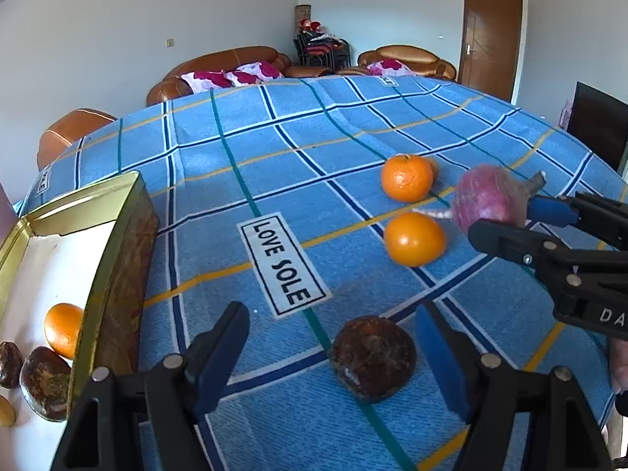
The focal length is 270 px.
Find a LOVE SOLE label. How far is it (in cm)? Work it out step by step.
Pixel: (283, 265)
Endpoints: (256, 273), (303, 251)
Apparent size = sqrt((303 - 256)**2 + (273 - 251)**2) = 52 px
Real size ~ 3.6 cm
Distance = focal length * real size / apparent size = 270 * 3.6 / 52 = 18.7 cm
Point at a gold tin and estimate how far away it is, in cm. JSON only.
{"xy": [110, 242], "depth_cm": 12.7}
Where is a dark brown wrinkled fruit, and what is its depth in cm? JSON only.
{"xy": [372, 357], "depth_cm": 10.6}
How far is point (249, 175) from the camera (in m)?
0.278
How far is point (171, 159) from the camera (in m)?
0.302
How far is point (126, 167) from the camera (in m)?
0.286
